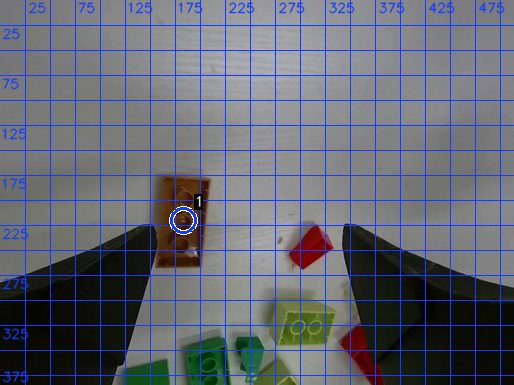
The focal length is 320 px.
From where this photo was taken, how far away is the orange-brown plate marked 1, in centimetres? Roughly 21.5 cm
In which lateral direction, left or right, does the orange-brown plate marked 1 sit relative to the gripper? Left
